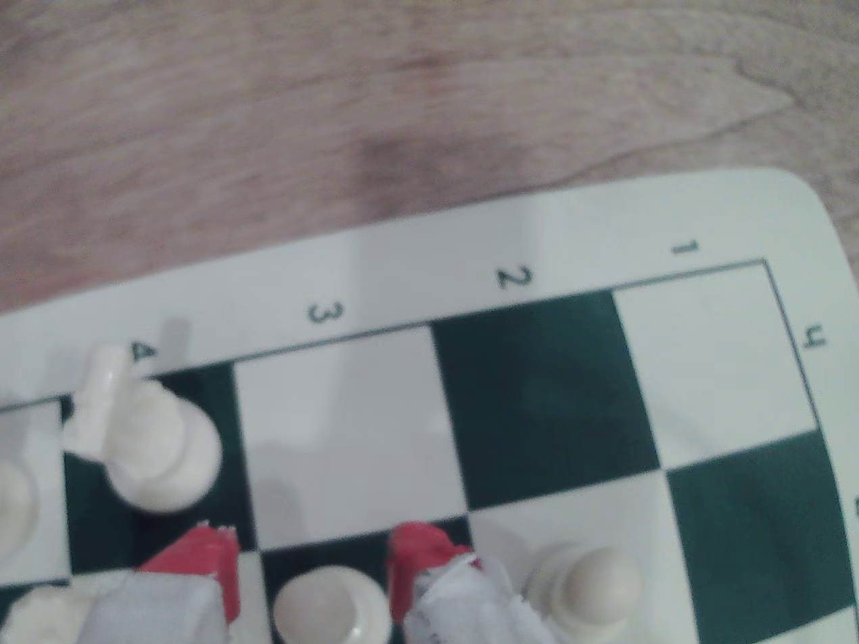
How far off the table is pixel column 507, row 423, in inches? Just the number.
0.0
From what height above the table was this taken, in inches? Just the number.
5.7
